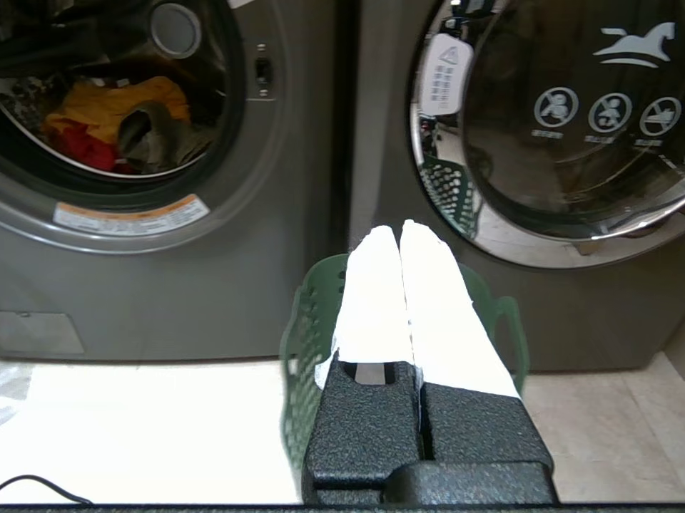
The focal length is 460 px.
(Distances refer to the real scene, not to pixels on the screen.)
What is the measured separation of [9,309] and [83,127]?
0.381m

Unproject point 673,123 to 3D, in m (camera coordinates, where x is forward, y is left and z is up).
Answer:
(0.615, -0.453, 0.182)

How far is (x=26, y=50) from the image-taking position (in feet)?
3.023

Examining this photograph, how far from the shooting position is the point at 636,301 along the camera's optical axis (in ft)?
2.706

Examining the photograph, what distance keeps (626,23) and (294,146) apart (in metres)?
0.452

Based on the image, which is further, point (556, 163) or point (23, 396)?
point (23, 396)

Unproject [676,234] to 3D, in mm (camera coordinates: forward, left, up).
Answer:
(709, -526, 34)

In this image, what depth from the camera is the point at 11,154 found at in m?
0.719

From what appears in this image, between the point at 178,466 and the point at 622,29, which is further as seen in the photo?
the point at 178,466

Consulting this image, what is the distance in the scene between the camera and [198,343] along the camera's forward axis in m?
0.904

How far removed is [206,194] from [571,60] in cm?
55.1

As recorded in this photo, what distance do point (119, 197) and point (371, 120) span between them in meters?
0.416

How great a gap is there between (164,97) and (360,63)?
614 mm

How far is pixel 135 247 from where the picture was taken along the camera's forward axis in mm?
759

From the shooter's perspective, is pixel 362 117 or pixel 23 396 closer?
pixel 362 117

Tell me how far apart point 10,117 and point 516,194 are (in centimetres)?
79.6

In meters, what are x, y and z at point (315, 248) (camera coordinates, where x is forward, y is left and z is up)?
(0.801, 0.045, 0.014)

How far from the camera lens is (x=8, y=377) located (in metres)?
0.908

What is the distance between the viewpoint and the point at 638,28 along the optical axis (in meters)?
0.549

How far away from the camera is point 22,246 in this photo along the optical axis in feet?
2.460

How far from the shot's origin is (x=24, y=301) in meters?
0.821
